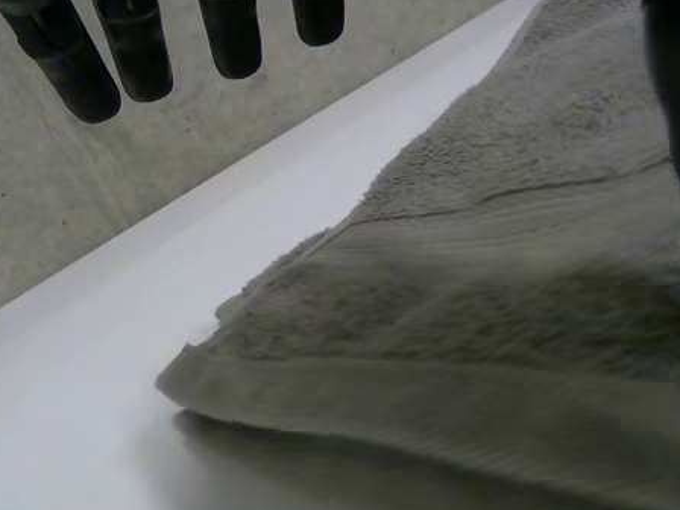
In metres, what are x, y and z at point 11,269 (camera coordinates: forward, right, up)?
(0.557, -0.312, -0.014)

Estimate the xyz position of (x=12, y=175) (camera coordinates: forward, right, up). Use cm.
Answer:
(55.0, -30.6, 7.4)

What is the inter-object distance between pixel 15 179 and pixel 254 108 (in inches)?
10.15

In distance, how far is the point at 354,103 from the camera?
2.187 ft

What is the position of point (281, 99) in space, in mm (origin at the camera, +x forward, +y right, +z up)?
(690, -68, 179)

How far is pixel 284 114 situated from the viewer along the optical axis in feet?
2.275

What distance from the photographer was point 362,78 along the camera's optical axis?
0.744 metres

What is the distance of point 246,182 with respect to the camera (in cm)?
53.9

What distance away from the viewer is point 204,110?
64.2cm

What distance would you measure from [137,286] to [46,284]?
19.6 centimetres

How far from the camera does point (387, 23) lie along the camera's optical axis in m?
0.758

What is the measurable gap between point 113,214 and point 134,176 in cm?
4.5

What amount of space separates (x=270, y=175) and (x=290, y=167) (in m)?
0.019

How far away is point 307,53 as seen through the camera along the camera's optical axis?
702 mm

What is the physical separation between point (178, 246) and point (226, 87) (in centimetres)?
27.4

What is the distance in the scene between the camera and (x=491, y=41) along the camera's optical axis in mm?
664

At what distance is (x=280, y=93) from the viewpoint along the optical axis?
2.261 ft
